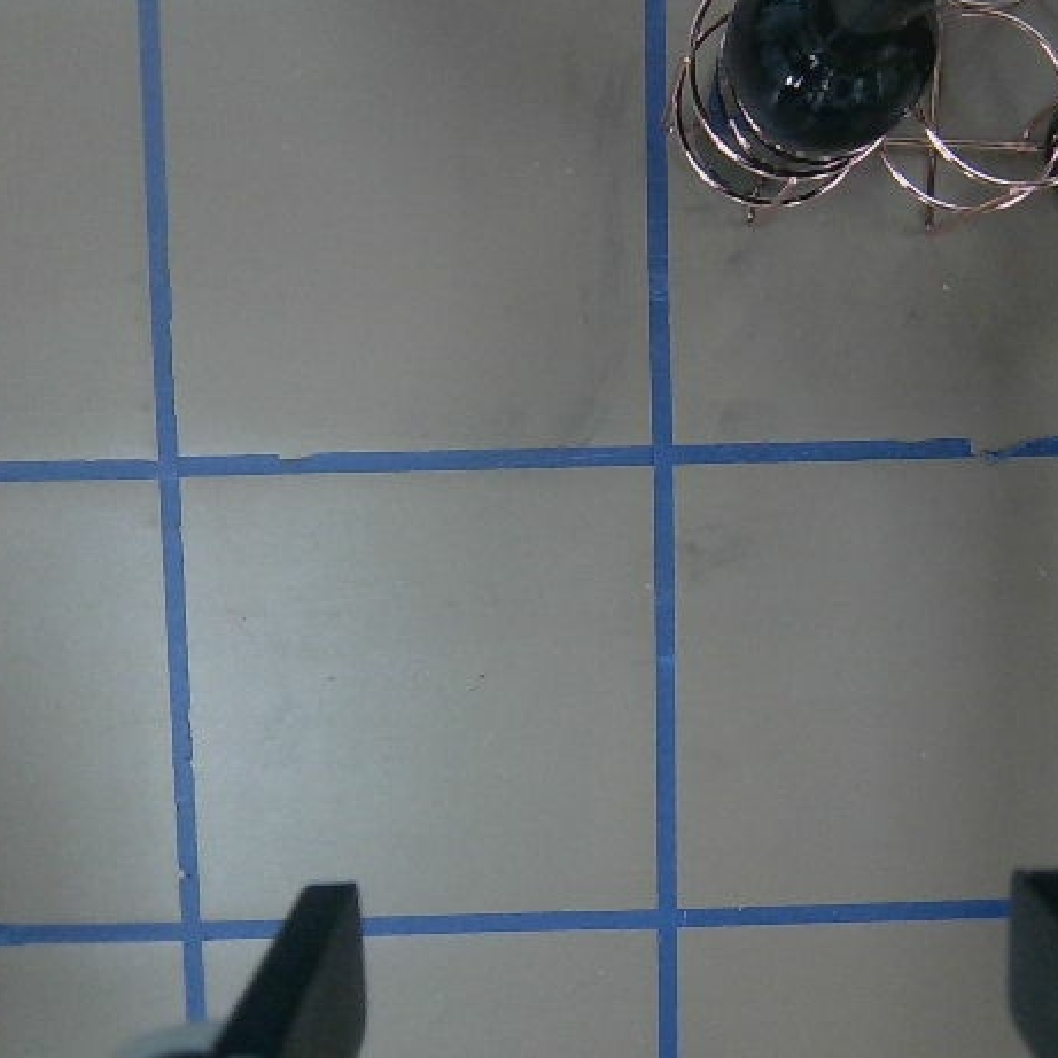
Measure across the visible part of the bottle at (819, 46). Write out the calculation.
Physical size ≈ 6.9 cm
Edge pixels: (730, 17), (926, 82)
Size in pixels = √((926 − 730)² + (82 − 17)²) = 206 px
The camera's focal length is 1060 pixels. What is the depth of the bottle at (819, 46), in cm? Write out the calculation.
Distance = focal length × physical size ÷ size in pixels = 1060 × 6.9 ÷ 206 = 35.5 cm
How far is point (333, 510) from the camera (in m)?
0.528
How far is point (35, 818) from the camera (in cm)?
54.0
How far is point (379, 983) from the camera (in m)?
0.549
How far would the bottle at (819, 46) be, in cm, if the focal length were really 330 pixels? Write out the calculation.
Distance = focal length × physical size ÷ size in pixels = 330 × 6.9 ÷ 206 = 11.1 cm
